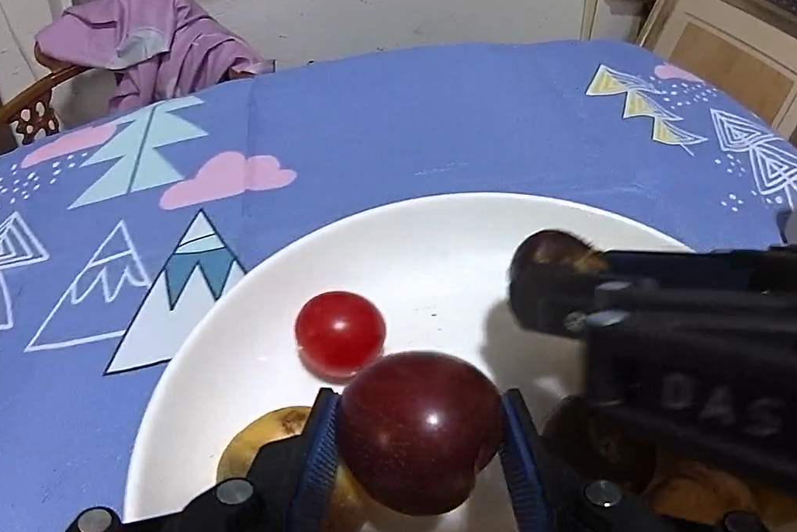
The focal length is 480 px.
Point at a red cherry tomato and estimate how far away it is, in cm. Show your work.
Position in the image: (339, 334)
Edges: (302, 362), (374, 304)
Span in pixels = √((374 − 302)² + (362 − 304)²) = 92 px
Actual span ≈ 3.3 cm
Distance from the camera = focal length × actual span / span in pixels = 480 × 3.3 / 92 = 17.2 cm
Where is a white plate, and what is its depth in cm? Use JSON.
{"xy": [240, 334], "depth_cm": 16.6}
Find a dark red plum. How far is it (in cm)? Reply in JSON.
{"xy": [422, 435], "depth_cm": 9.5}
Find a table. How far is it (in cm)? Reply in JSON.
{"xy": [425, 123], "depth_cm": 32.4}
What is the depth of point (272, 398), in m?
0.165
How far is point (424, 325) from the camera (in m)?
0.197
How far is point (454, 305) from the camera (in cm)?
20.4
